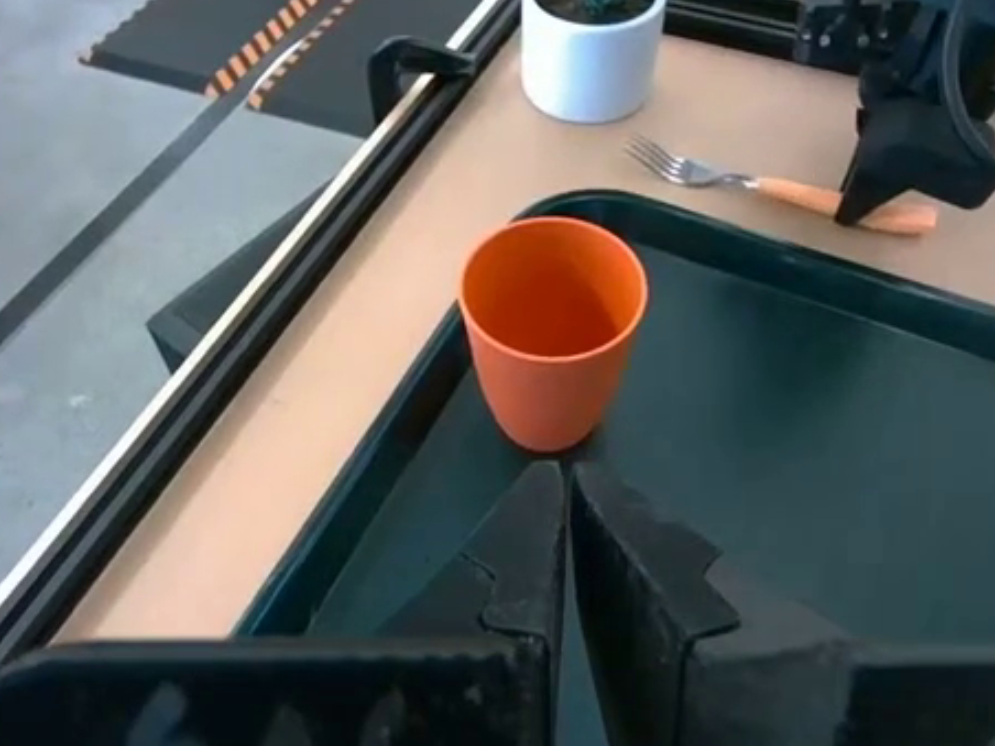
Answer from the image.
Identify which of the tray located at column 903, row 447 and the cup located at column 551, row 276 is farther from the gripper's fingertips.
The tray
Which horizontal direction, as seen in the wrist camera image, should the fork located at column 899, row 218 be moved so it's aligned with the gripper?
Left
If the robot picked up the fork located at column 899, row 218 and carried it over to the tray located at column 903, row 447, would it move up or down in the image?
Down
